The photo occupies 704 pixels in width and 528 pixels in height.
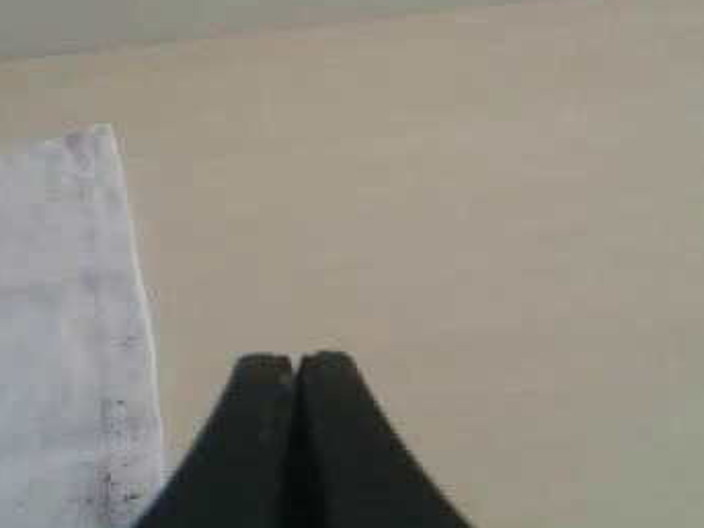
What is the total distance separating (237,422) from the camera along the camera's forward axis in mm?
99

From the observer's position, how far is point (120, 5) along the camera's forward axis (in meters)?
0.65

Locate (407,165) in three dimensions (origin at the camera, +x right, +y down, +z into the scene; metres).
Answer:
(0.029, -0.051, 0.528)

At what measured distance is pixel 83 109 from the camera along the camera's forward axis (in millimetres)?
588

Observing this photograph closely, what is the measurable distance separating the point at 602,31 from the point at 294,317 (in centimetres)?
34.3

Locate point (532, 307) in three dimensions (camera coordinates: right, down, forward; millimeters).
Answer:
(75, 17, 435)

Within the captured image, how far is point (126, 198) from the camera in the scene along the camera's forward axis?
0.51 metres

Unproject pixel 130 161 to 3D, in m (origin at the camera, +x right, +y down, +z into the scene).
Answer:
(-0.119, -0.055, 0.537)

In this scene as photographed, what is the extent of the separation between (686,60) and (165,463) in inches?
16.56

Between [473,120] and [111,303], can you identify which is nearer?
[111,303]

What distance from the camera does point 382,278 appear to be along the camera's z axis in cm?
45.2

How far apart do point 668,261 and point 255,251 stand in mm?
184

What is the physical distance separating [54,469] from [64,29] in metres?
0.38

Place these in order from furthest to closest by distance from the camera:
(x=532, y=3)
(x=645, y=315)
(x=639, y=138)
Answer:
(x=532, y=3) > (x=639, y=138) > (x=645, y=315)

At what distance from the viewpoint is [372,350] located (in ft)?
1.36

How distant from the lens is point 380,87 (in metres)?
0.60

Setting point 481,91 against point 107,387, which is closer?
point 107,387

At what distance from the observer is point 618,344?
41.8cm

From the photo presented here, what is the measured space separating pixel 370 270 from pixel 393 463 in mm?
363

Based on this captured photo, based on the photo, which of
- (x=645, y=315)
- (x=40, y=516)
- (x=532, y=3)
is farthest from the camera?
(x=532, y=3)

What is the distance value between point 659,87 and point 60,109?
352mm

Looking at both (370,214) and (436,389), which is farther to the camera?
(370,214)

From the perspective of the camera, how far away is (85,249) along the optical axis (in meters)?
0.47
